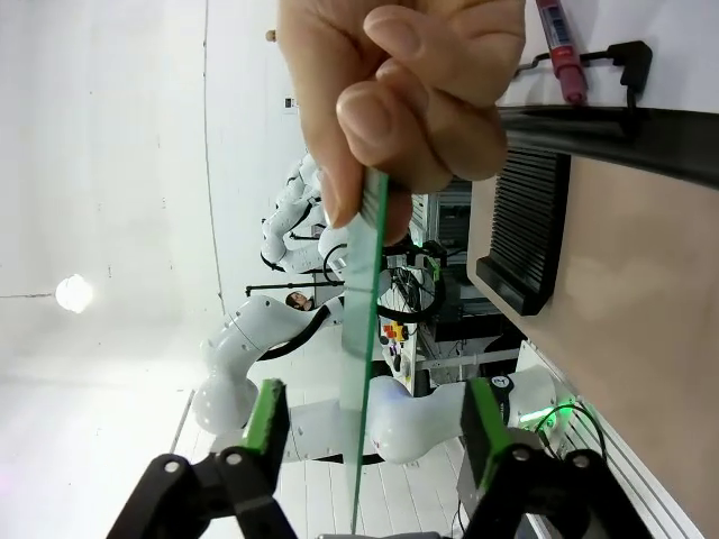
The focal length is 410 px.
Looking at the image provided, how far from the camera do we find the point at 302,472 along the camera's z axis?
2995mm

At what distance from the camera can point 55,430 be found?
2981mm

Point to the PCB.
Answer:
(365,338)

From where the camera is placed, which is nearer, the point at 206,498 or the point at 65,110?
the point at 206,498

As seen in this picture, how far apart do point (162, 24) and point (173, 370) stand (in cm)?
408.5

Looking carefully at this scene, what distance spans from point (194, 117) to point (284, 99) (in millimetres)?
1098

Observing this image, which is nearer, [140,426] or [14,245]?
[140,426]

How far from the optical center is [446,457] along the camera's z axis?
123.23 inches

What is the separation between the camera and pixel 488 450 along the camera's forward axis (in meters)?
0.107

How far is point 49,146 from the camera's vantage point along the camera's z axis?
397.1cm

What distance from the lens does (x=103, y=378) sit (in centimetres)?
382.7

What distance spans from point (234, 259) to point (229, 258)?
0.060 metres

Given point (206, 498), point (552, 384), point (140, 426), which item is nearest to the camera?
point (206, 498)

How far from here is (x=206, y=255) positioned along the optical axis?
16.098ft

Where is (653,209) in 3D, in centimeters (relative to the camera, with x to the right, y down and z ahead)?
(30.1, -7.1, 33.7)

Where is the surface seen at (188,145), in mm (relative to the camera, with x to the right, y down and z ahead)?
(-2072, -1589, 4364)

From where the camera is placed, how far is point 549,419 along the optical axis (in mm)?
741

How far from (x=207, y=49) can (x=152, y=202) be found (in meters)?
1.987
